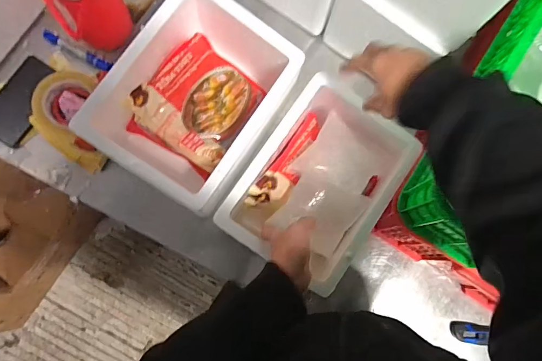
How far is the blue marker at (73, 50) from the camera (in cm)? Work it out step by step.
Edge pixels: (42, 33), (110, 69)
Physical size parallel to the image plane ≈ 14.6 cm
Apparent size = √((110 - 42)² + (69 - 33)²) = 77 px
Focal length ≈ 360 px
Distance = focal length · physical size / apparent size = 360 · 14.6 / 77 = 68.3 cm
